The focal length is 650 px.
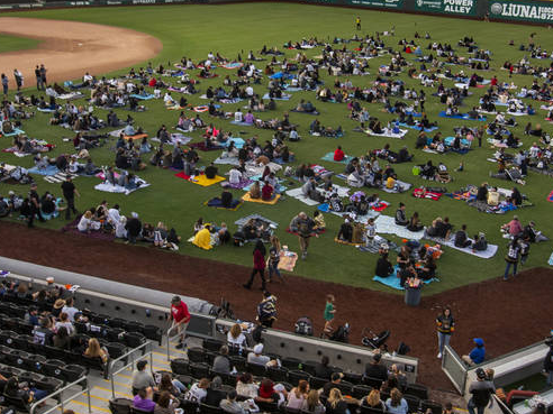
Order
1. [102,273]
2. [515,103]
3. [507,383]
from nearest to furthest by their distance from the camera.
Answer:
[507,383] → [102,273] → [515,103]

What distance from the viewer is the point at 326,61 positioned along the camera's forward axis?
160 ft

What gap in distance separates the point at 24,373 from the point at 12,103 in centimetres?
2717

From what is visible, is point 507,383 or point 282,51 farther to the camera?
point 282,51

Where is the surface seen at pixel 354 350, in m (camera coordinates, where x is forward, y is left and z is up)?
(15.11, -1.80, -3.26)

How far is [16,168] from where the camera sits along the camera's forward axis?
2723 cm

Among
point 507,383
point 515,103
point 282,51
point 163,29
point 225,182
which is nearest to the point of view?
point 507,383

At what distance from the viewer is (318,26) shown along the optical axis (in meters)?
69.8

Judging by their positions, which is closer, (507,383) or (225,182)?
(507,383)

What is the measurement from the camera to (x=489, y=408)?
531 inches

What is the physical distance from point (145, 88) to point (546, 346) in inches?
1250

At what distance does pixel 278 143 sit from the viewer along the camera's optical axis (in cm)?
3064

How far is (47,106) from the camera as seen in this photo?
36991mm

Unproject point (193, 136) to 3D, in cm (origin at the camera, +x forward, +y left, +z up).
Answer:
(3288, 419, 366)

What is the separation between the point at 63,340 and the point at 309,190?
13.3 metres

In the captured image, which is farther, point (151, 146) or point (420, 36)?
point (420, 36)

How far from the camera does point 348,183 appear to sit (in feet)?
89.8

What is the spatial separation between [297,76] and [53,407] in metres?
35.1

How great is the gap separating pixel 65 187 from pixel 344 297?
11094mm

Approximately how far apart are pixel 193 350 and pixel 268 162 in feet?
48.7

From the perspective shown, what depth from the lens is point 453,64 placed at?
50885mm

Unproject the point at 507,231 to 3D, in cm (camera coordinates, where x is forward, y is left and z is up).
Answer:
(2332, -837, -86)

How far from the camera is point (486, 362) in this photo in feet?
50.6
